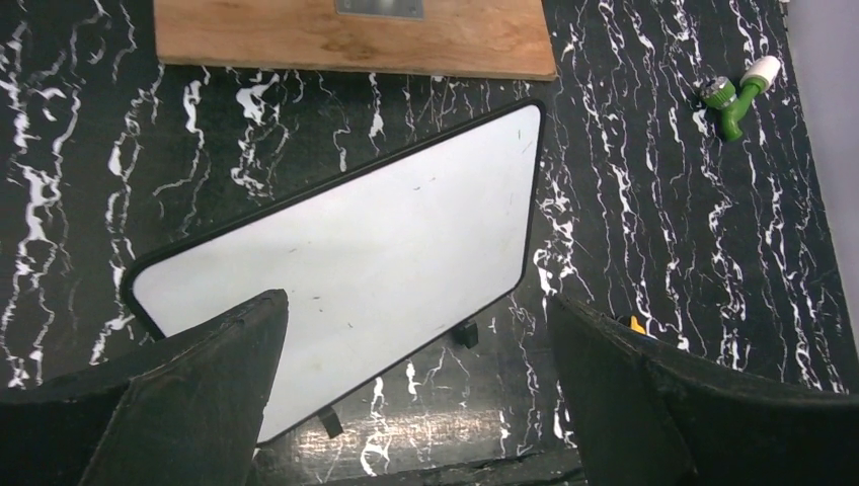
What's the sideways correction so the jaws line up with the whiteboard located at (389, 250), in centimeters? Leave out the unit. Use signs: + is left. 2
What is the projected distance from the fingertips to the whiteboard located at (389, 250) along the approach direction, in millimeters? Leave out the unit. 111
